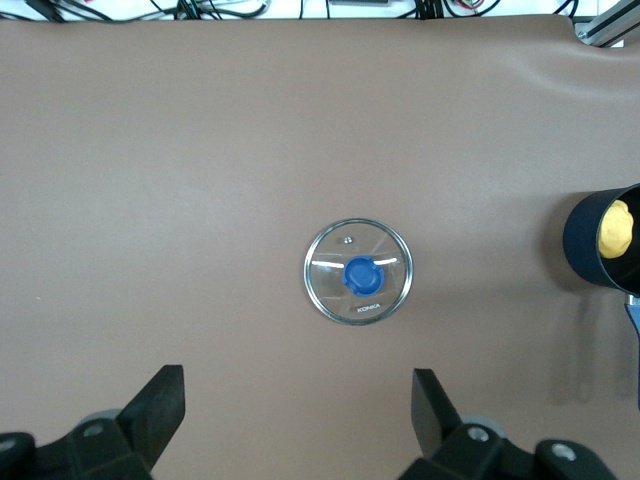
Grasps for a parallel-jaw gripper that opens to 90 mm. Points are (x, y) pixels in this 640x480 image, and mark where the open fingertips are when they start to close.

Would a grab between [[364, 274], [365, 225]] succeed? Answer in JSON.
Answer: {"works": false, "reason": "finger_hits_object"}

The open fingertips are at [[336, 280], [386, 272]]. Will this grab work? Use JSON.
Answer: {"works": true}

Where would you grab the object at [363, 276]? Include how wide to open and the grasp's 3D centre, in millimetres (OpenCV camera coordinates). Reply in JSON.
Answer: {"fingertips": [[346, 294], [376, 254]], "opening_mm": 78, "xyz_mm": [59, 47, 600]}

